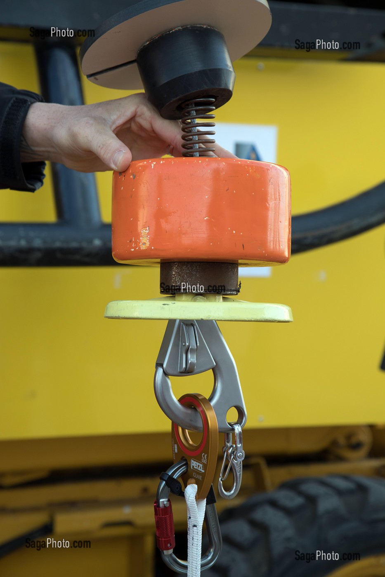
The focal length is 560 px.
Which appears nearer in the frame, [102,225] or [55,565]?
[102,225]

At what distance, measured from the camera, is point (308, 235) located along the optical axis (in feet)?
3.76

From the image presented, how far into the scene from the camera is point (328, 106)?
131 cm

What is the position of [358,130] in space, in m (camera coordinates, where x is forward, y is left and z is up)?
(1.32, -0.39, 0.38)

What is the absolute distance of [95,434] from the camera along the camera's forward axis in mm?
1242

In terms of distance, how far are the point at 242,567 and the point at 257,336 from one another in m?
0.51

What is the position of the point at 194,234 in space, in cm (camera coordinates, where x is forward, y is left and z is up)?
(65, 0, 6)

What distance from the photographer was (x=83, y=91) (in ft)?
3.87

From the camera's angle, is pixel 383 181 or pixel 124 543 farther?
pixel 124 543

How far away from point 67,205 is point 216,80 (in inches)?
18.9

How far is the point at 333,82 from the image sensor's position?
1.31 meters

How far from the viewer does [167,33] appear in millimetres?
703

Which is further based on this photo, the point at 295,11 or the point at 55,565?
the point at 55,565

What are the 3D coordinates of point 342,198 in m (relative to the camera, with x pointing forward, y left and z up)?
(1.32, -0.35, 0.21)

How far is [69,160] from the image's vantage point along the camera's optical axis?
90cm

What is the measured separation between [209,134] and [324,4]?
1387mm

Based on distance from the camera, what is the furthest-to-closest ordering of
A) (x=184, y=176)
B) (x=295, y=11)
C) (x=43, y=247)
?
1. (x=295, y=11)
2. (x=43, y=247)
3. (x=184, y=176)

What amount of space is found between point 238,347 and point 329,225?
0.35 metres

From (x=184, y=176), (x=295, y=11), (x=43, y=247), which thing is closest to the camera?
(x=184, y=176)

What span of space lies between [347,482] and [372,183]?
76 cm

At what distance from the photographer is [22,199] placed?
3.90ft

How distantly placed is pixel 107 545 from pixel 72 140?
116 cm

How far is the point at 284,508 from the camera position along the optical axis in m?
1.35
